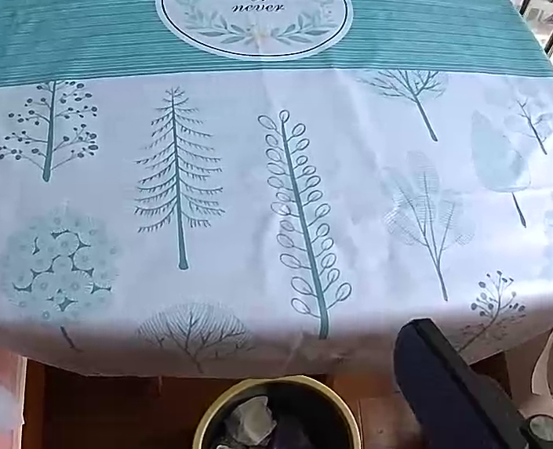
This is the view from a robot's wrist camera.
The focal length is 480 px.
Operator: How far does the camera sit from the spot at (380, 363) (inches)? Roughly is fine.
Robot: ~15 in
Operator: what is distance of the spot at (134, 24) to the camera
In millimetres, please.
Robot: ~421 mm
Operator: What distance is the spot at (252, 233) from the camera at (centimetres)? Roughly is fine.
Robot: ~33 cm
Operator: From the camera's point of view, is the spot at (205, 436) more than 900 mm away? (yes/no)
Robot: no
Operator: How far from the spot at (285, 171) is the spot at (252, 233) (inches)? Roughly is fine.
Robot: ~2 in
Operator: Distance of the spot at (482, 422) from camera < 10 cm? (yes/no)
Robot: yes
